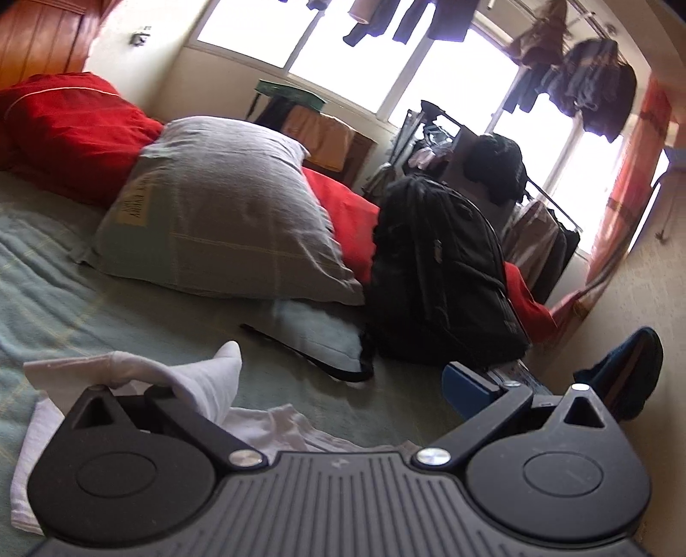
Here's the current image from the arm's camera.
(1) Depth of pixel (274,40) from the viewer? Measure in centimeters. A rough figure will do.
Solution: 172
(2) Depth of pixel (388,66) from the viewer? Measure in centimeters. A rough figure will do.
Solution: 190
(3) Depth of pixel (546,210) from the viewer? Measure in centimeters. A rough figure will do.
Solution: 165
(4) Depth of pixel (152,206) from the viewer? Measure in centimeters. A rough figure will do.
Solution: 41
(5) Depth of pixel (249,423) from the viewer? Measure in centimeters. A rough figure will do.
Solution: 31
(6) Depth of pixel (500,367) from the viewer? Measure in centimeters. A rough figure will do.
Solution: 72
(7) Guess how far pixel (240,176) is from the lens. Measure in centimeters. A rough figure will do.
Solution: 50
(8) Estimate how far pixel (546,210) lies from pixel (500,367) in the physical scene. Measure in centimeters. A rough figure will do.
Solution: 146
